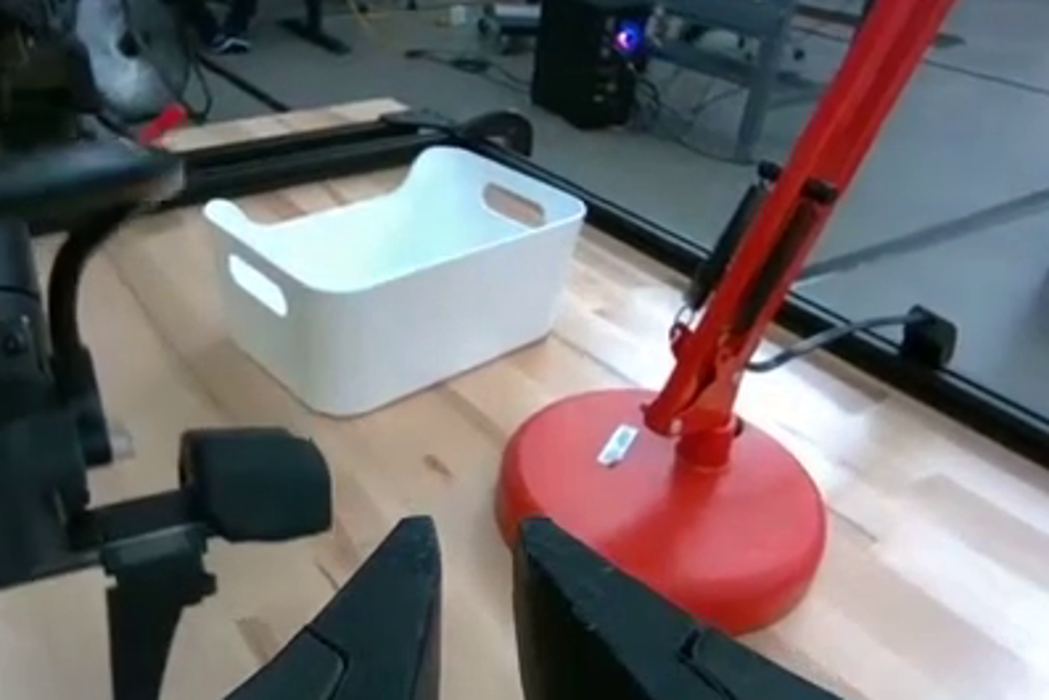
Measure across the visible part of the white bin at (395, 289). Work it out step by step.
Actual size ≈ 20.4 cm
Edges: (229, 321), (576, 237)
Size in the image = √((576 − 229)² + (321 − 237)²) = 357 px
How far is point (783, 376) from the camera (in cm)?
51.5
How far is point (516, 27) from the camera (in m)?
4.51
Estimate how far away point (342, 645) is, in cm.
7.3
